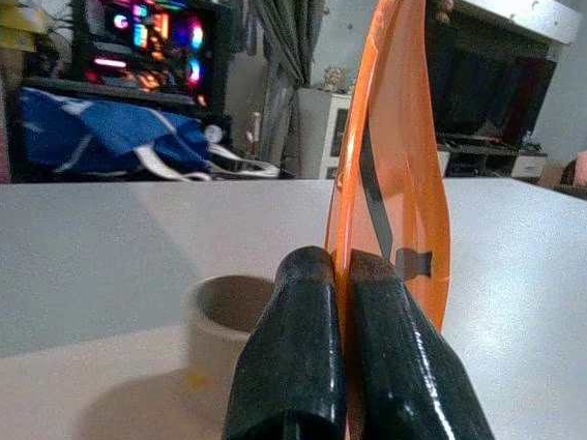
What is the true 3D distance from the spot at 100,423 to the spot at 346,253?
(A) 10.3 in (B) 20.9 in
A

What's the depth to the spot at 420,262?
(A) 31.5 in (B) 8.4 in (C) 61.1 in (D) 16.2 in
B

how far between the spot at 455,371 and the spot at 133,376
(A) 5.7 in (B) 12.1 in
B

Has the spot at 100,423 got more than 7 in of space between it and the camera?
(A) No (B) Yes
B

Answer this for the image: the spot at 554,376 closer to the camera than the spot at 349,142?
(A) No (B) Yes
A

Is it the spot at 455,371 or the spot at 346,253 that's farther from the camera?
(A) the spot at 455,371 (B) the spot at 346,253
B

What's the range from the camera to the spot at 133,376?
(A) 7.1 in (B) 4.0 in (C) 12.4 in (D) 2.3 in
C

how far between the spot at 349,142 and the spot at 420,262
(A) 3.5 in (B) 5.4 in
B

